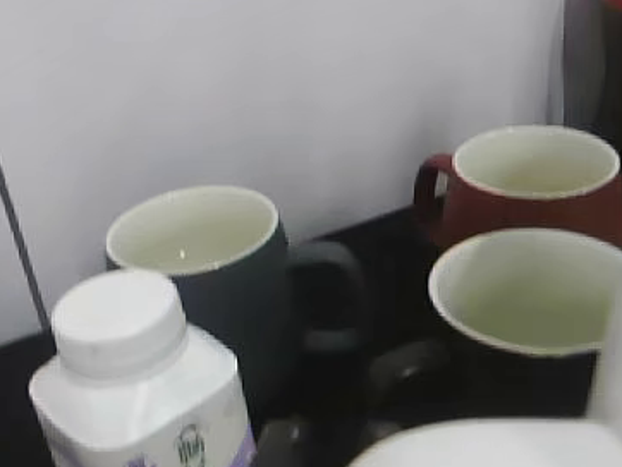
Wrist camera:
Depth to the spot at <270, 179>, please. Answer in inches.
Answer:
19.2 inches
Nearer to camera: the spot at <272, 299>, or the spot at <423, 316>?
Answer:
the spot at <272, 299>
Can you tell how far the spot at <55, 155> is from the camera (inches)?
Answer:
16.8 inches
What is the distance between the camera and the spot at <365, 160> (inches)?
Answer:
20.1 inches
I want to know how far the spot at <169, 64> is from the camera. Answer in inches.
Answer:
17.2 inches
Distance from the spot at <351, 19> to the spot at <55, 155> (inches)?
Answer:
6.9 inches
